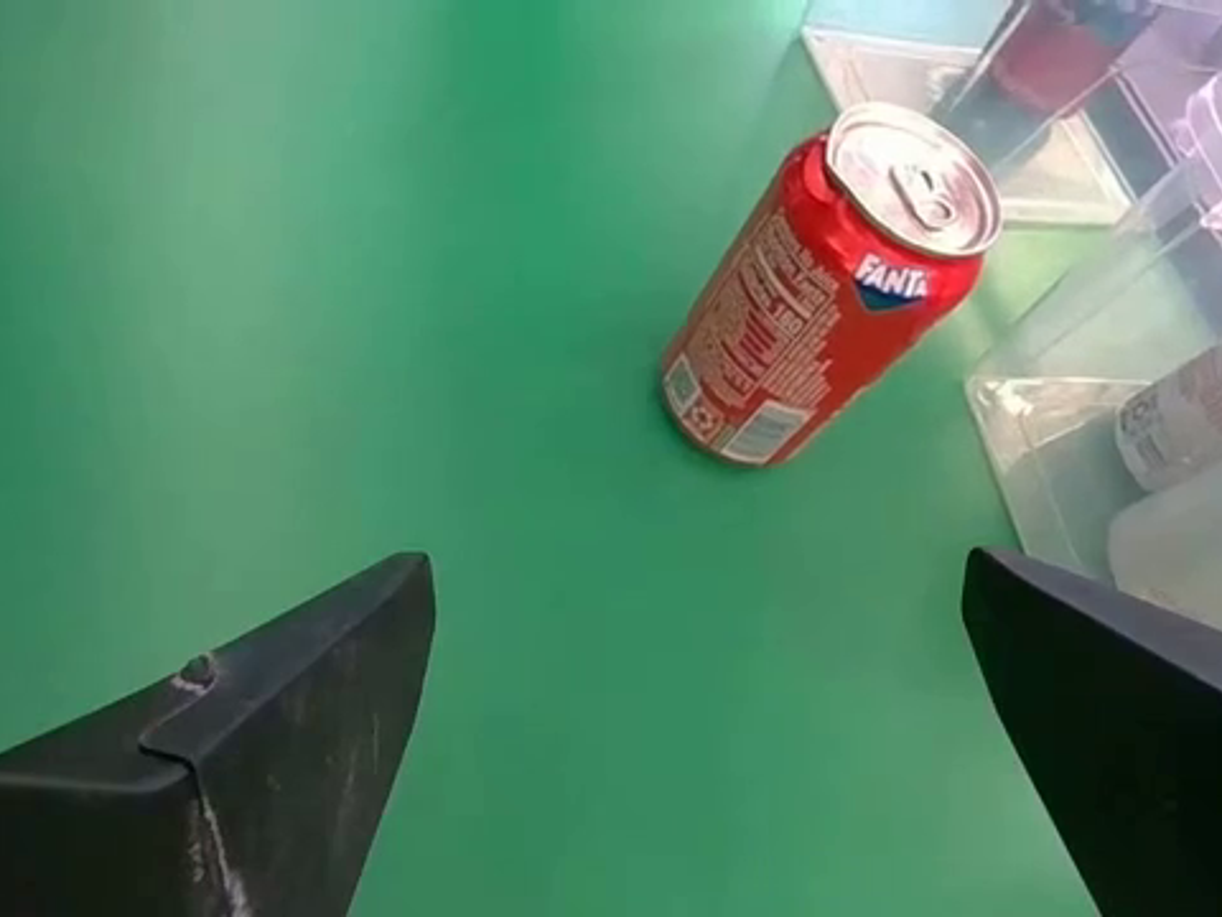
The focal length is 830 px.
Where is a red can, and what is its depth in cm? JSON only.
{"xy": [854, 263], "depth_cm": 22.0}
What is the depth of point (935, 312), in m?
0.232
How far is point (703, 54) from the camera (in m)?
0.423
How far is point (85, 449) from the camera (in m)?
0.239
